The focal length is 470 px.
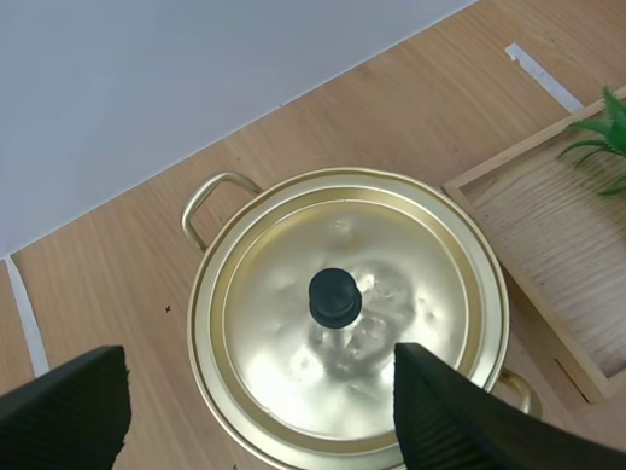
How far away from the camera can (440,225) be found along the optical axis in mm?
258

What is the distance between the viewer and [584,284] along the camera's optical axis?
29.3 centimetres

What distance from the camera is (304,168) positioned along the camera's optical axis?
1.224 feet

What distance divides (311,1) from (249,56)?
0.058 meters

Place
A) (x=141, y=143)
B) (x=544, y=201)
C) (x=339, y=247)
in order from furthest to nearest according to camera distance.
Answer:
(x=141, y=143) > (x=544, y=201) > (x=339, y=247)

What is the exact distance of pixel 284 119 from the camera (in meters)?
0.397

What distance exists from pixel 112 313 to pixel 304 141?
0.199 m

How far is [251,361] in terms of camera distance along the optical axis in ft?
0.810

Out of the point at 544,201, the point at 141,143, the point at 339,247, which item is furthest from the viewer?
the point at 141,143

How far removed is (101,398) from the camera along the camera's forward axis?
4.00 inches

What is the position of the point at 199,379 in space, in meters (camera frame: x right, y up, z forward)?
(-0.059, -0.075, 0.242)

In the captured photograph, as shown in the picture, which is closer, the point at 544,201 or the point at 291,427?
the point at 291,427

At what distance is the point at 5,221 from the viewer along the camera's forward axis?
355mm

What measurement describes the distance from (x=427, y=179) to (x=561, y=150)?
0.094 meters

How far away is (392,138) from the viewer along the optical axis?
0.371m

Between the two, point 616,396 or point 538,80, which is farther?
point 538,80

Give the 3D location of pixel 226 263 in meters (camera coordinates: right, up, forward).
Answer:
(-0.050, -0.017, 0.271)

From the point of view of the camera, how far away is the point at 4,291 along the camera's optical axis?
371mm

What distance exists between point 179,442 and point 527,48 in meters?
0.399

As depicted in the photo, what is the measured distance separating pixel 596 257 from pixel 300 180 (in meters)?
0.195

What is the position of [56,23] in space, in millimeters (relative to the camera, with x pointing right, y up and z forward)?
(-143, 118, 261)

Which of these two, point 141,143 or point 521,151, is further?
point 141,143

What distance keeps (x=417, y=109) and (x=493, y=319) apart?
0.673 feet
